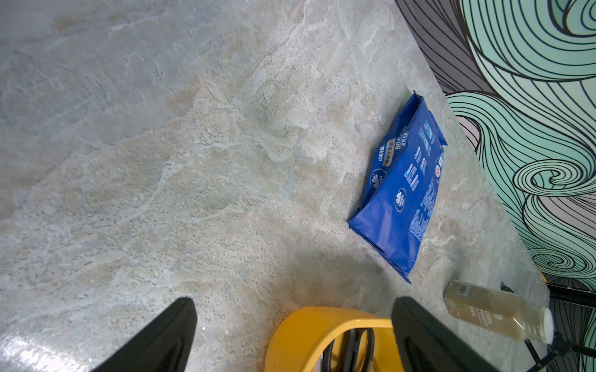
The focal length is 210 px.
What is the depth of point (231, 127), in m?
0.18
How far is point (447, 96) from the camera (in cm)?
42.9
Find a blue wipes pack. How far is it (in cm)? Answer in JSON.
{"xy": [390, 220], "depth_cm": 24.5}
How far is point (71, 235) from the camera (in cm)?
12.9
